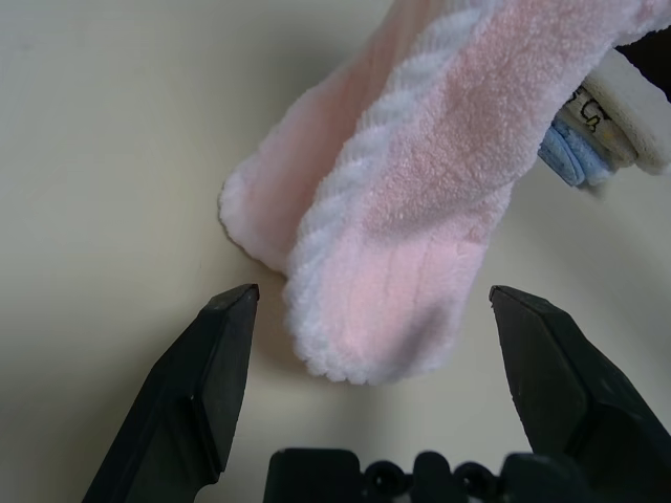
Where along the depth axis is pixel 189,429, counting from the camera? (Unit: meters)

0.077m.

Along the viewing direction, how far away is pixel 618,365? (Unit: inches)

10.0in.

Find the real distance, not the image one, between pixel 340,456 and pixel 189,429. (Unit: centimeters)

3.2cm.

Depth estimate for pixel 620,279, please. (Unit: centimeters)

32.3cm.

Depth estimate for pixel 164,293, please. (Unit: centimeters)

14.8cm.

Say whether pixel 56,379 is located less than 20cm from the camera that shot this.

Yes.

